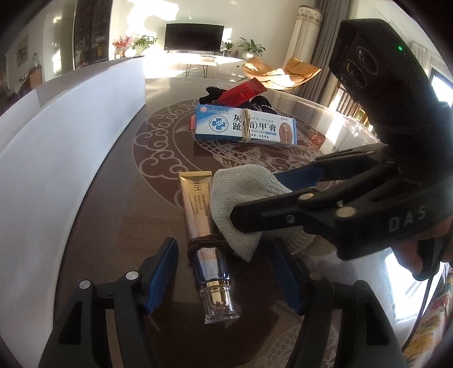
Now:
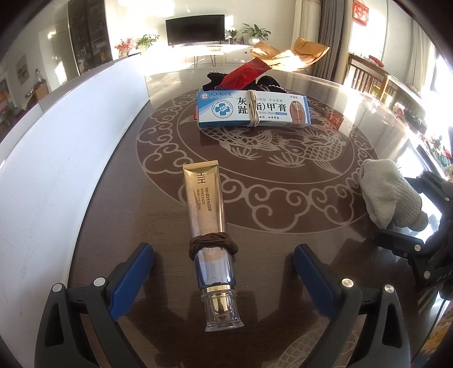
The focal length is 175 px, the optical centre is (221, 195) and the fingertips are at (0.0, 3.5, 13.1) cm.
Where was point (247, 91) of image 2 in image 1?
[242, 109]
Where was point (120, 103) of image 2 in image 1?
[120, 104]
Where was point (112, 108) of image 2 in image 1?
[113, 108]
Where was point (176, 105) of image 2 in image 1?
[171, 113]
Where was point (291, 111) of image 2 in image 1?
[280, 132]
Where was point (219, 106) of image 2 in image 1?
[216, 120]
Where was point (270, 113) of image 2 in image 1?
[261, 132]
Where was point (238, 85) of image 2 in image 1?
[234, 102]
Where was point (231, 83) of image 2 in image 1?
[228, 100]
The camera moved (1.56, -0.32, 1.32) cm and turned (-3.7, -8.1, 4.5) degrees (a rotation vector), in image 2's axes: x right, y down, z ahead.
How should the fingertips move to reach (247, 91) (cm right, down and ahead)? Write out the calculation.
Match in image 1: (242, 109)
Lens distortion: too large to triangulate
Depth by eye ≈ 17.5 cm
Right of the camera ≈ 2.9 cm
Down from the camera ≈ -12.1 cm
From the fingertips = (right, down, depth) − fingertips = (2.9, -12.1, 17.5) − (0.0, 3.5, 13.1) = (2.9, -15.6, 4.4) cm
Is that point where the fingertips would close? no
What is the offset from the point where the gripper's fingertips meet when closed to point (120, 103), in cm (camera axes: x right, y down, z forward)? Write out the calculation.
Match in image 1: (120, 104)
Lens distortion: significant, but it mostly cancels in the depth
With the camera's turn undone = (120, 104) rotated by (3.7, 8.1, -4.5) degrees = (141, 103)
Parallax in x = 141 − 120 = 21 px
Pixels from centre = 141 − 221 = -80 px
Depth = (focal length × move right − pixels from centre × move ahead) / parallax = (175 × 1.56 − (-80) × 1.32) / 21 = (273 − (-105.6)) / 21 = 378.6 / 21 = 18.0 cm
Right of the camera ≈ -13.6 cm
Down from the camera ≈ -12.3 cm
From the fingertips = (right, down, depth) − fingertips = (-13.6, -12.3, 18.0) − (0.0, 3.5, 13.1) = (-13.6, -15.8, 4.9) cm
Is that point where the fingertips would close? no
